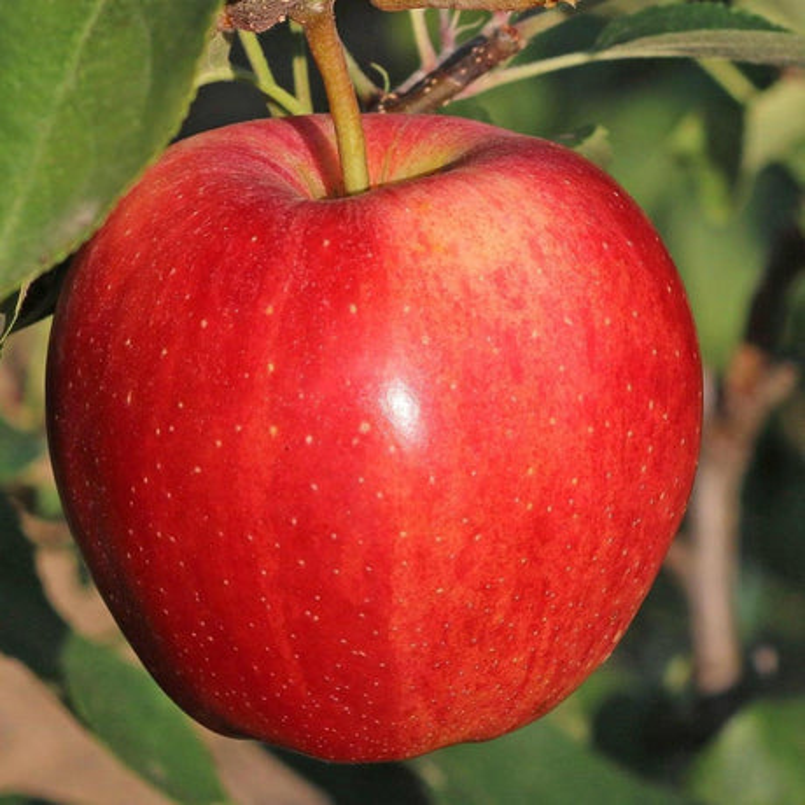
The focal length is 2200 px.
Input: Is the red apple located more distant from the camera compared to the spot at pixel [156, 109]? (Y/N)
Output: Y
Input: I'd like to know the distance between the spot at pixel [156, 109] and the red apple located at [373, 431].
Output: It comes to 5.3 cm.
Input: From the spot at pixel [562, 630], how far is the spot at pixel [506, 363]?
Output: roughly 3.9 cm
